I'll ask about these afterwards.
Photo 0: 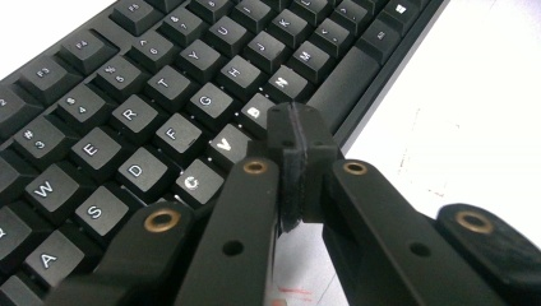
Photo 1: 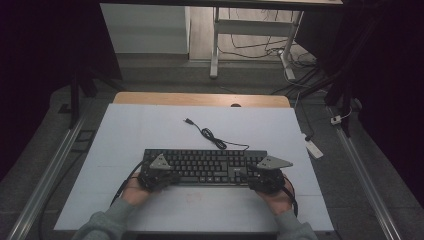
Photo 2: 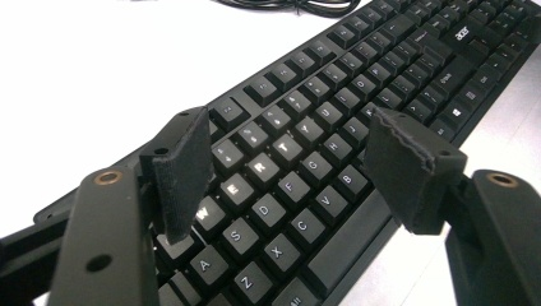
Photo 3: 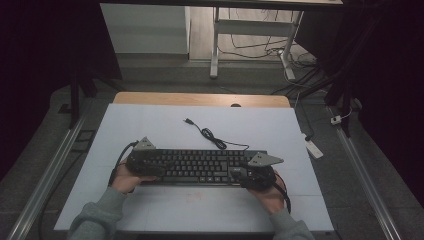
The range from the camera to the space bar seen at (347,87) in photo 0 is 12.5 centimeters.
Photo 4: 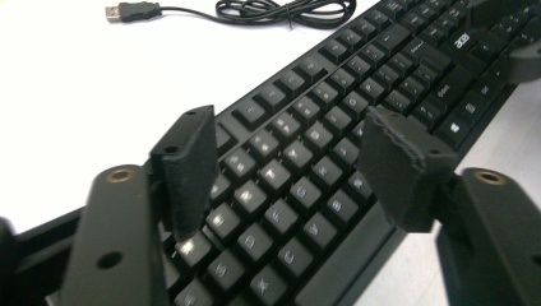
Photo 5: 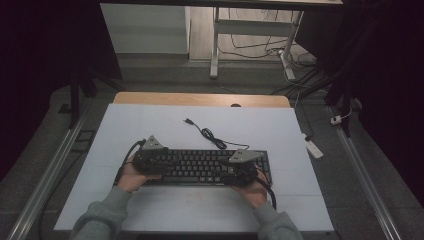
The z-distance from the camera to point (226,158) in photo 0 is 10.6 centimeters.
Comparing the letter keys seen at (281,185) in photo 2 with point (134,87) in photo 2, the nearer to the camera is the letter keys seen at (281,185) in photo 2.
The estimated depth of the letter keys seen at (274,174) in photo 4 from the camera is 15.5 centimeters.
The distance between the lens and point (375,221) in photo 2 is 14.7 centimeters.
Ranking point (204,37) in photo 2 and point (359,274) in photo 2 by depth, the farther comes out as point (204,37) in photo 2.
